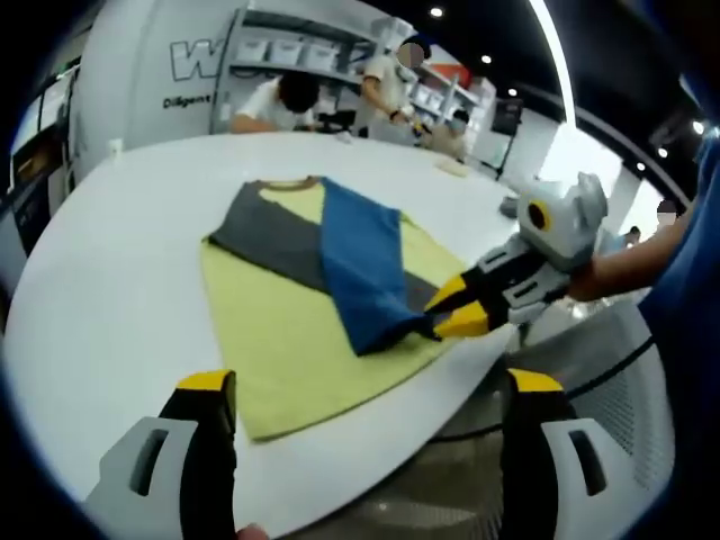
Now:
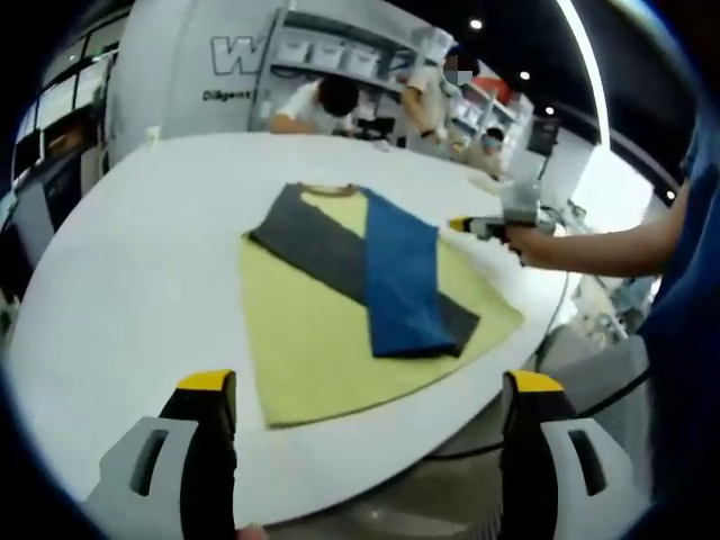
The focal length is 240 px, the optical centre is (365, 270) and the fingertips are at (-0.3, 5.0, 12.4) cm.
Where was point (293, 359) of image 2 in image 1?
[267, 365]
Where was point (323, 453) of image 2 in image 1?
[313, 462]
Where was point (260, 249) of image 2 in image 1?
[222, 252]
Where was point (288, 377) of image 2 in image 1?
[265, 385]
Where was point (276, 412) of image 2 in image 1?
[258, 424]
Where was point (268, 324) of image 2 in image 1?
[238, 330]
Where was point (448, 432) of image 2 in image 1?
[442, 420]
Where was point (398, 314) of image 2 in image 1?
[370, 305]
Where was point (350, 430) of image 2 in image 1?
[337, 433]
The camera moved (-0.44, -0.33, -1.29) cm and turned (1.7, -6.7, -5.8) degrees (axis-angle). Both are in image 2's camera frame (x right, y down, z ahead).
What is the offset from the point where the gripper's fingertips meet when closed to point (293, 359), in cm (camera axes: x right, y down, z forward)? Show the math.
Match in image 1: (267, 365)
Lens distortion: too large to triangulate
Estimated depth ~ 19.5 cm
Right of the camera ~ -6.4 cm
Down from the camera ~ 7.8 cm
Offset = (right, down, depth) - fingertips = (-6.4, 7.8, 19.5) - (-0.3, 5.0, 12.4) = (-6.1, 2.8, 7.1) cm
If I closed now, would that point be between the fingertips? no
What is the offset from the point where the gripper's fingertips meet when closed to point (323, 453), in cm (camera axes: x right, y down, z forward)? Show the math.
Match in image 1: (313, 462)
Lens distortion: too large to triangulate
Estimated depth ~ 13.9 cm
Right of the camera ~ -3.2 cm
Down from the camera ~ 13.7 cm
Offset = (right, down, depth) - fingertips = (-3.2, 13.7, 13.9) - (-0.3, 5.0, 12.4) = (-2.9, 8.7, 1.5) cm
If I closed now, would that point be between the fingertips? no
